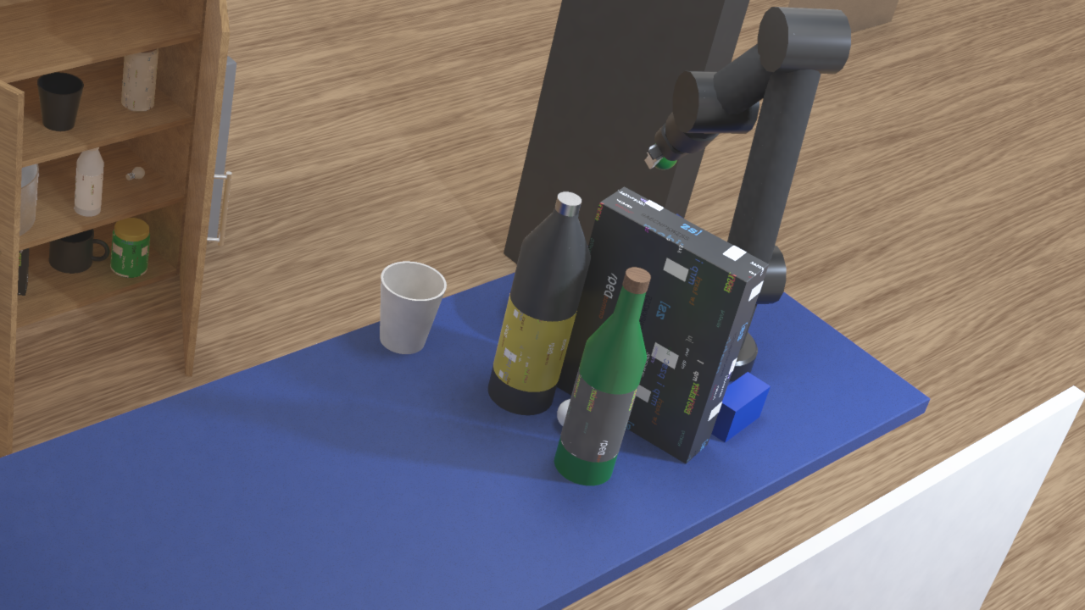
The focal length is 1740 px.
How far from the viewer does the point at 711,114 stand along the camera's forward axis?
227.9cm

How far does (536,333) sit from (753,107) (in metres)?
0.429

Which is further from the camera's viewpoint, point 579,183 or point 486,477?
point 579,183

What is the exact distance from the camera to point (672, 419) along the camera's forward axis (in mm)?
2230

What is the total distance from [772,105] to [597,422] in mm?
470

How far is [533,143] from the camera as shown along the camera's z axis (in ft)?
12.880

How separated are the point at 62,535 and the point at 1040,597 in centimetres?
223.8

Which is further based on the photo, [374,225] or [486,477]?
[374,225]

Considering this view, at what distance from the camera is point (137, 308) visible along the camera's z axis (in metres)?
3.673

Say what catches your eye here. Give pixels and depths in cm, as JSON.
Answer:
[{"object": "box", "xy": [674, 317], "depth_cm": 216.2}, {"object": "bottle", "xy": [541, 311], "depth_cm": 216.4}]

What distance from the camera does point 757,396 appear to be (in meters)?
2.308

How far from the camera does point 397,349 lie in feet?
7.573

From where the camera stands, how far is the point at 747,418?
2321 millimetres

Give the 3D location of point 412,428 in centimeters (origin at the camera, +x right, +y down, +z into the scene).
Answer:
(-16.5, 15.6, 219.5)

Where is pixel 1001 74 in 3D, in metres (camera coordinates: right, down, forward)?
(1.456, -0.730, 5.506)

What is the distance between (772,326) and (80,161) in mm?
1604

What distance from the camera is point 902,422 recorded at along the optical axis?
2455 mm

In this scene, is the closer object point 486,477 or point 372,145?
point 486,477
